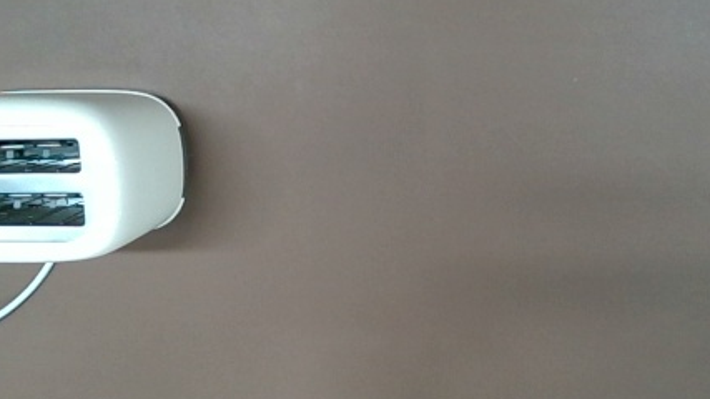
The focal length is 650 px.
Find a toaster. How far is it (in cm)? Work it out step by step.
Position in the image: (17, 173)
Edges: (17, 92), (17, 263)
Apparent span = 263 − 92 = 171 px
Real span ≈ 13.4 cm
Distance = focal length × real span / apparent span = 650 × 13.4 / 171 = 50.9 cm
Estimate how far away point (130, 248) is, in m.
0.659
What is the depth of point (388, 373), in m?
0.665
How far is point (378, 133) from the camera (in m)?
0.623
